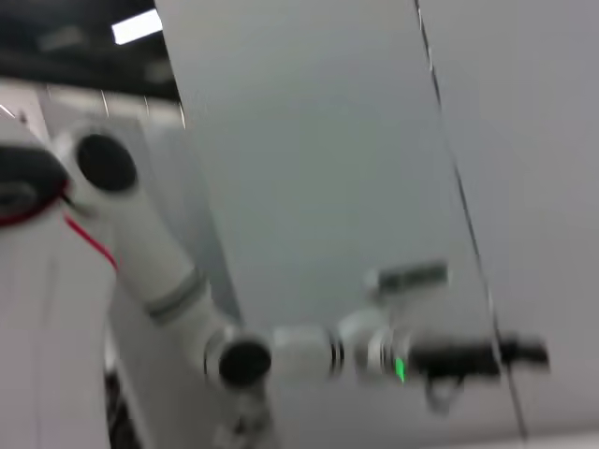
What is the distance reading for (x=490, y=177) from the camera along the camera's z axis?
0.78 meters

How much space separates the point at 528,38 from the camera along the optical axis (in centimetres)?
73.6

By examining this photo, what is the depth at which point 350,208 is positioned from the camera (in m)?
0.85

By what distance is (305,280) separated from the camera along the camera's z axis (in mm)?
899

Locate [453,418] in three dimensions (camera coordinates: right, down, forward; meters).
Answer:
(0.228, 0.297, 0.880)

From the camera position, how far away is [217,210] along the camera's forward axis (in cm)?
92.1

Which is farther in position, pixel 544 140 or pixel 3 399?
pixel 544 140

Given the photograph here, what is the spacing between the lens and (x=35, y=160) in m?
0.33

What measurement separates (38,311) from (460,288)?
0.60 m

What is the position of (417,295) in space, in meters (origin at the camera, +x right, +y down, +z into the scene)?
(0.168, 0.103, 0.850)

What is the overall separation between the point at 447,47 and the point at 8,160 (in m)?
0.61

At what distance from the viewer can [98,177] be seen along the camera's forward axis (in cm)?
49.7

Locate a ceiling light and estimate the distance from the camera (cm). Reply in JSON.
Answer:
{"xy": [137, 25], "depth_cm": 370.6}

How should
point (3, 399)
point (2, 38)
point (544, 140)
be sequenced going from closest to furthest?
point (3, 399), point (544, 140), point (2, 38)

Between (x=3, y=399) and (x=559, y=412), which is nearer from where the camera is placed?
(x=3, y=399)

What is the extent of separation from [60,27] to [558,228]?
10.905 feet

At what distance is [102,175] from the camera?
0.50 m

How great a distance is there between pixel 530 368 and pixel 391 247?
0.857 ft
